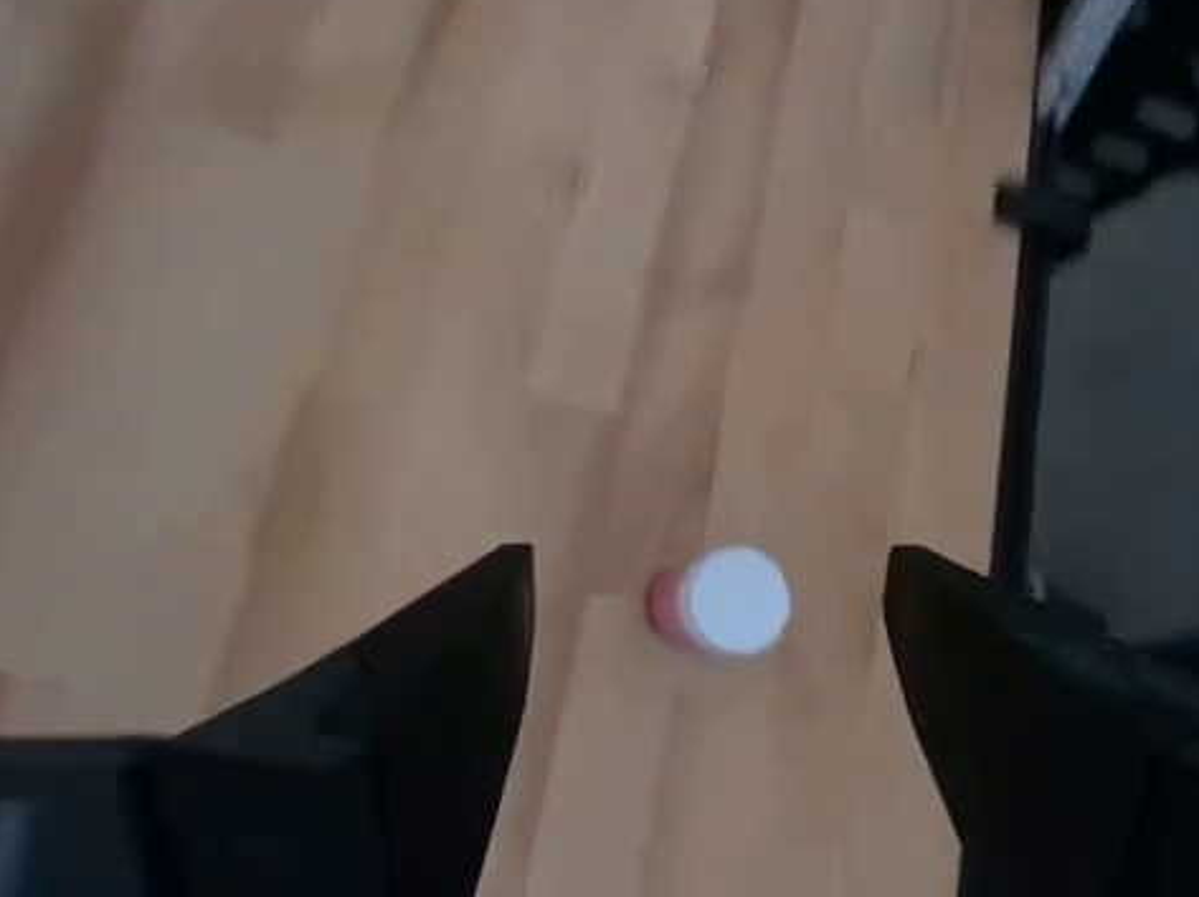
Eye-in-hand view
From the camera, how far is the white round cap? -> 30.0 cm
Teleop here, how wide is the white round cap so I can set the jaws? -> 4.0 cm
